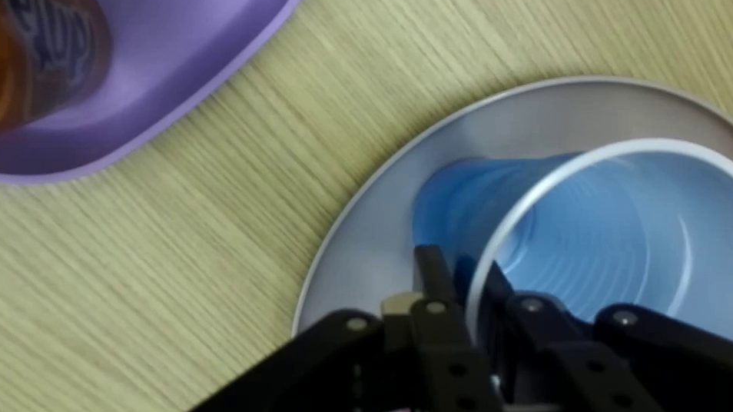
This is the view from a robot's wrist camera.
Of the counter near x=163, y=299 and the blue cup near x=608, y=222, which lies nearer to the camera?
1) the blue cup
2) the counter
1

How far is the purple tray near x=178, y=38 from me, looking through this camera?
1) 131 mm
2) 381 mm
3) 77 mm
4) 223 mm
4

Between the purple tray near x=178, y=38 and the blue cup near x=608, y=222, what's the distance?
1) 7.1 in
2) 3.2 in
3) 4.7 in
1

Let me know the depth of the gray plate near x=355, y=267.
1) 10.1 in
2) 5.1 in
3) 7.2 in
1

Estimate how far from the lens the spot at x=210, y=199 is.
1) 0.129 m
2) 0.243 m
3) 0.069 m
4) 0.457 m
2

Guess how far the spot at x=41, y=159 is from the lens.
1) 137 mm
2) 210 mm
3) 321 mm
2

